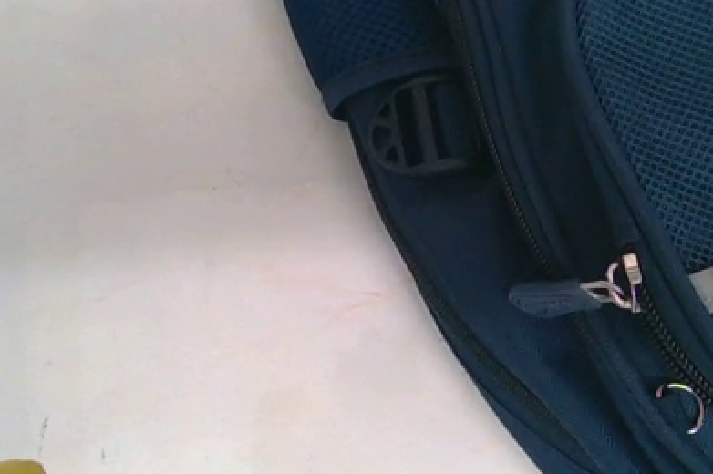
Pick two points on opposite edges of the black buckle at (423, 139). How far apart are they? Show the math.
True size ~ 3.3 cm
Opposite edges: (411, 79), (431, 175)
Apparent size = sqrt((431 - 411)**2 + (175 - 79)**2) = 98 px
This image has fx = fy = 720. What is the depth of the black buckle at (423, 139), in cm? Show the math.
Depth = focal length * true size / apparent size = 720 * 3.3 / 98 = 24.2 cm
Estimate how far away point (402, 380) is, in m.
0.249
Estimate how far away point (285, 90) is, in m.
0.266
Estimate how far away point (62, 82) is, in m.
0.264
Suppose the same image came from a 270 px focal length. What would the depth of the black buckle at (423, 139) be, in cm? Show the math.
Depth = focal length * true size / apparent size = 270 * 3.3 / 98 = 9.1 cm
